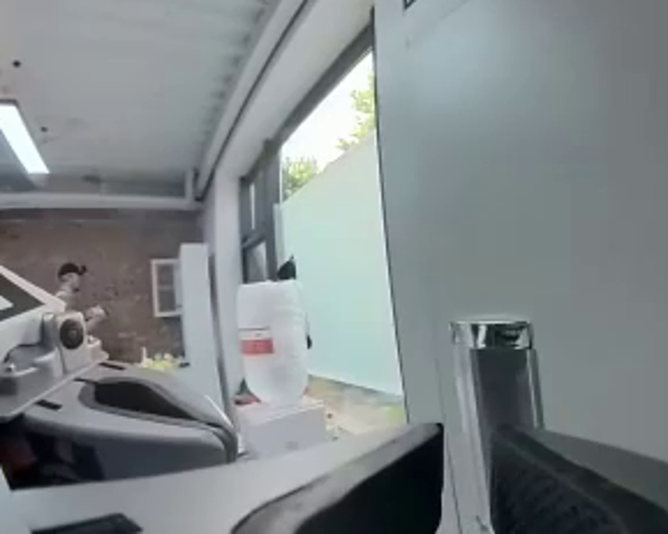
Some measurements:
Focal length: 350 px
> Calculate the distance from the handle near column 488, row 382 to the point at column 227, row 199.
3.931 meters
> Tell me the distance from the camera to the point at column 505, row 373.
0.122 meters
> How far away from the viewer does the point at column 627, row 132 sit?
0.076 meters
> Depth reading at the point at column 502, row 179?
0.122 meters
> Could you tell me how far apart the point at column 505, row 373 and the point at column 585, row 253 really are?
0.058 meters
> Tell me which of the handle near column 488, row 382 and the point at column 585, row 253 is more distant from the lens.
the handle near column 488, row 382
